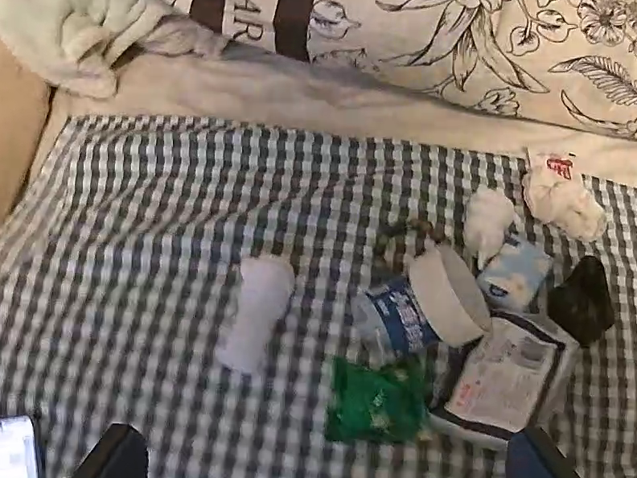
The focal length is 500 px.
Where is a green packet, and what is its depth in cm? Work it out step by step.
Pixel: (373, 404)
Edge pixels: (332, 399), (425, 401)
Apparent size = sqrt((425 - 332)^2 + (401 - 399)^2) = 93 px
Real size: about 6.7 cm
Depth = focal length * real size / apparent size = 500 * 6.7 / 93 = 36.0 cm
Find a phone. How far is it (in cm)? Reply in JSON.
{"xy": [6, 455], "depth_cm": 31.7}
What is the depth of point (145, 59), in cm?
53.7
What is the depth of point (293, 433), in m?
0.346
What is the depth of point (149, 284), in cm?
39.5
